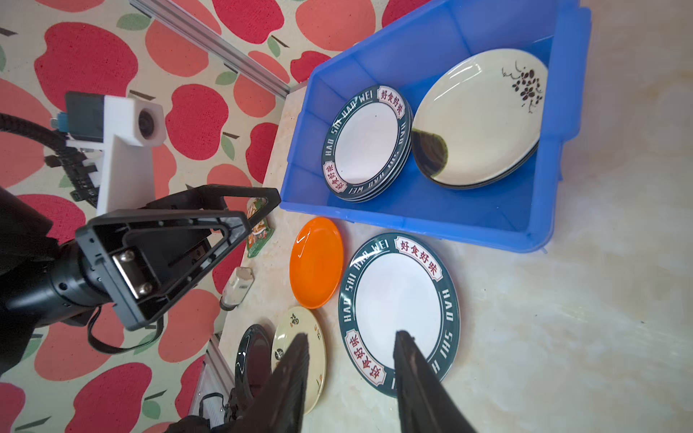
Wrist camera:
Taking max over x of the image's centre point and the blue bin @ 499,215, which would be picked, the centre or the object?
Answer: the object
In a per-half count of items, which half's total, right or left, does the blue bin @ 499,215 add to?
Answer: right
